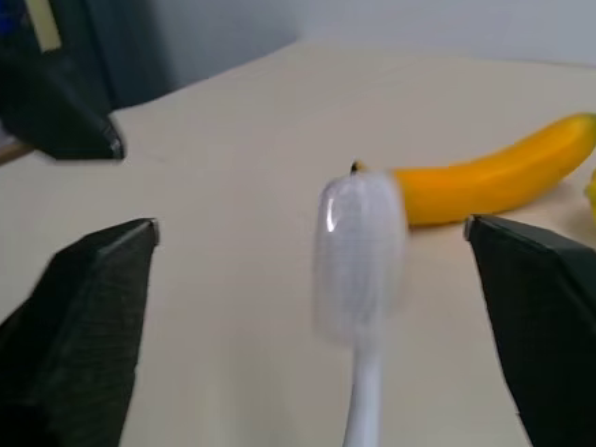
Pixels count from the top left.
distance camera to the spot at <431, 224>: 35 centimetres
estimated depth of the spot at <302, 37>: 85 centimetres
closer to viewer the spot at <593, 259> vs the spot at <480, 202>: the spot at <593, 259>
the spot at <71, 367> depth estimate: 6 centimetres
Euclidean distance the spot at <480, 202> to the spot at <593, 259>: 27 centimetres
